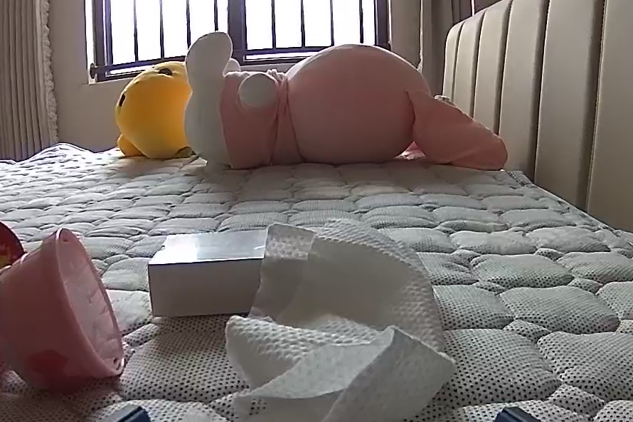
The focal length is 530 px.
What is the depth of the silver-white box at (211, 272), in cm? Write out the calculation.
Actual size ≈ 6.4 cm
Endpoints: (148, 276), (260, 270)
Size in pixels = √((260 - 148)² + (276 - 270)²) = 112 px
Distance from the camera = focal length · actual size / size in pixels = 530 · 6.4 / 112 = 30.3 cm
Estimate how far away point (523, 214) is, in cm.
51.1
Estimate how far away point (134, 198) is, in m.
0.696
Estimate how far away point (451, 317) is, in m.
0.293
